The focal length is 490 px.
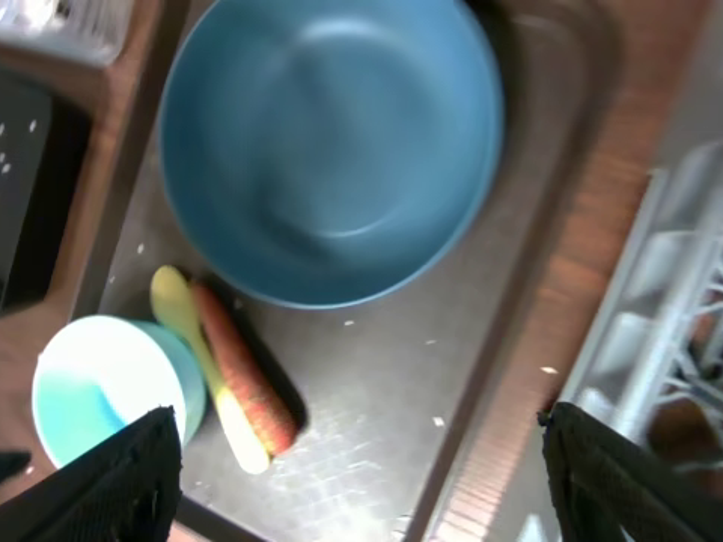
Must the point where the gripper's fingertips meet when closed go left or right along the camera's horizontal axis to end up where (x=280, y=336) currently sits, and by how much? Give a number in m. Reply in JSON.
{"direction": "left", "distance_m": 0.053}

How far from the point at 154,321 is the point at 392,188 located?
7.91 inches

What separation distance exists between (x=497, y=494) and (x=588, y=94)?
24.7cm

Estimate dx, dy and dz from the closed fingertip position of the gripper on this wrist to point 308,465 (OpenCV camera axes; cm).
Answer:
(-3.5, 9.9, 24.0)

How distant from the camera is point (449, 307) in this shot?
0.308 meters

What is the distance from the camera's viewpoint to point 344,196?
0.319 metres

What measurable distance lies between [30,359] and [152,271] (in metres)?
0.141

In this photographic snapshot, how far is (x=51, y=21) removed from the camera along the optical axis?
0.306 m

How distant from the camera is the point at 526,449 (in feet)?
0.982

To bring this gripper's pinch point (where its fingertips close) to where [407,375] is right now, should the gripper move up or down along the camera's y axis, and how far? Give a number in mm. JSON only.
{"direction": "down", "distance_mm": 33}

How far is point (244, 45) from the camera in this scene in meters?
0.307

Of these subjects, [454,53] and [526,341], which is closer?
[454,53]

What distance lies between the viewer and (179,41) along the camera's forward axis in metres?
0.347

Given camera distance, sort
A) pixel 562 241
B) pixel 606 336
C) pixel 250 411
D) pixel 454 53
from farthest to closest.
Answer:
pixel 250 411 → pixel 562 241 → pixel 454 53 → pixel 606 336

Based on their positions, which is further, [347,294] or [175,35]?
[175,35]

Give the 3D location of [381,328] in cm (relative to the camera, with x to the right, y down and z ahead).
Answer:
(1.3, 3.8, 31.9)

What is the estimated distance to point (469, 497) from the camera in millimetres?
309

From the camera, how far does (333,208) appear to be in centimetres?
32.1

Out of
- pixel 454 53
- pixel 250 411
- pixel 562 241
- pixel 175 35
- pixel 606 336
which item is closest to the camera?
pixel 606 336

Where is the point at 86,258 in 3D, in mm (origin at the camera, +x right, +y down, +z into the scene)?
(-214, -10, 374)

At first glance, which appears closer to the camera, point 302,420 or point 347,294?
point 347,294

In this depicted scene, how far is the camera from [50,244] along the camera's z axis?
36.9 cm

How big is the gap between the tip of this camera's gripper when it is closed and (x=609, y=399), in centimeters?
17.0

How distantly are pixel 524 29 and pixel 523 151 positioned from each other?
0.239ft

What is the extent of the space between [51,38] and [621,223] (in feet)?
1.274

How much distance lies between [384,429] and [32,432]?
0.974 feet

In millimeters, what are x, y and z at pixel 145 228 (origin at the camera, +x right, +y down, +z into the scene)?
(-160, -32, 358)
